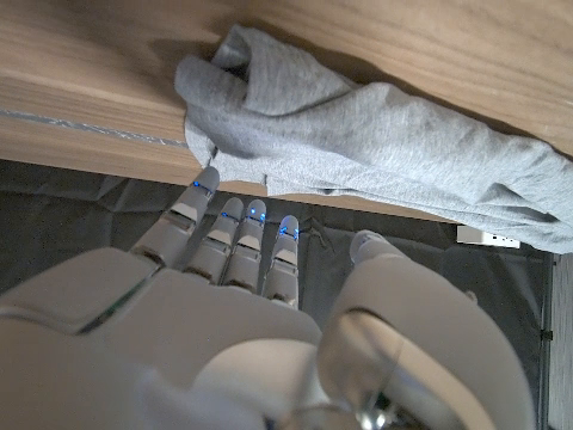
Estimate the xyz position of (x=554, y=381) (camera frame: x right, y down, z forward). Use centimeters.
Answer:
(79.0, 45.9, 85.5)

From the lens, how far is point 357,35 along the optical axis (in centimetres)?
11.0

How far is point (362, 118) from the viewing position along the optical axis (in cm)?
12.6

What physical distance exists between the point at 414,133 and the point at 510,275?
3.063 feet

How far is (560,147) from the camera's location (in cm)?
21.0

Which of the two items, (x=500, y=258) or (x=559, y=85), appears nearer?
(x=559, y=85)

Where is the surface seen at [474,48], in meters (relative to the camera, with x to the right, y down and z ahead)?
(0.074, -0.061, 0.115)

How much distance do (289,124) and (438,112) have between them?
0.280ft

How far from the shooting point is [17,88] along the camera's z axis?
0.550ft

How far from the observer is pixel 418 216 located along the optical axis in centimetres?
68.6

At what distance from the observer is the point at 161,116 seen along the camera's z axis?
7.73 inches

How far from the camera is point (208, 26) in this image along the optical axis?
0.108 m

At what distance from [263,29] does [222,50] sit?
0.061 ft

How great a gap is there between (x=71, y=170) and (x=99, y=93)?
362mm

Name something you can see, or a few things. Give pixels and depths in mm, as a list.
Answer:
- shorts (399, 131): 138 mm

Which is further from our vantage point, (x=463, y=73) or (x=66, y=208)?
(x=66, y=208)

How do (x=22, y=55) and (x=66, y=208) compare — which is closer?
(x=22, y=55)

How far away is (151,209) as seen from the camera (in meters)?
0.471
